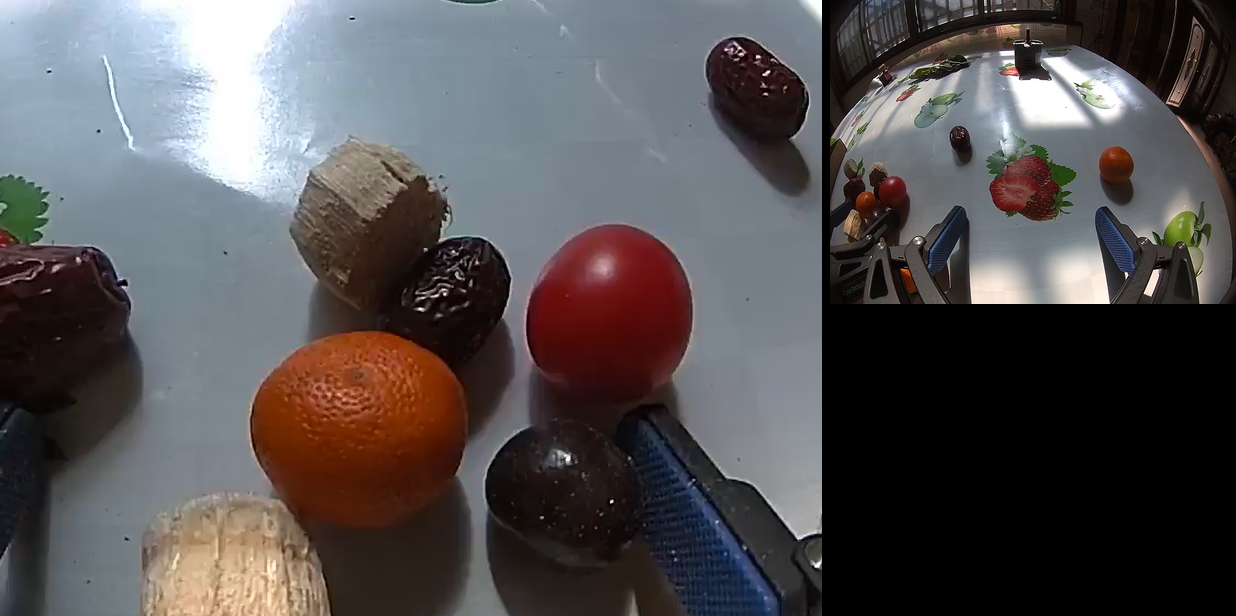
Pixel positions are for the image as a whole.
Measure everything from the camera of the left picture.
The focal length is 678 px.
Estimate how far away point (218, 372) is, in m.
0.118
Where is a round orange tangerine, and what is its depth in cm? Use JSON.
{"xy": [358, 424], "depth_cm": 8.7}
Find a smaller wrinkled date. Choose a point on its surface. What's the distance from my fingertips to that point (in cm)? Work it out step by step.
Where the fingertips would meet: pixel (328, 386), depth ≈ 13.1 cm
Smaller wrinkled date: pixel (449, 298), depth ≈ 11.1 cm
Forward = object depth - fingertip depth = 11.1 - 13.1 = -2.0 cm
Right of the fingertips ≈ 2.0 cm
Down from the fingertips ≈ -2.0 cm
Straight-line distance = sqrt(forward^2 + right^2 + down^2) = sqrt((-2.0)^2 + 2.0^2 + (-2.0)^2) = 3.5 cm
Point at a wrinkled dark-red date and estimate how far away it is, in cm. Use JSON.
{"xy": [16, 323], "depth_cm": 10.1}
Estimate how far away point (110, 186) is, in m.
0.142
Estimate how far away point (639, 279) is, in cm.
10.0
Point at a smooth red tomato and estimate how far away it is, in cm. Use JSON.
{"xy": [609, 309], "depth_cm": 9.9}
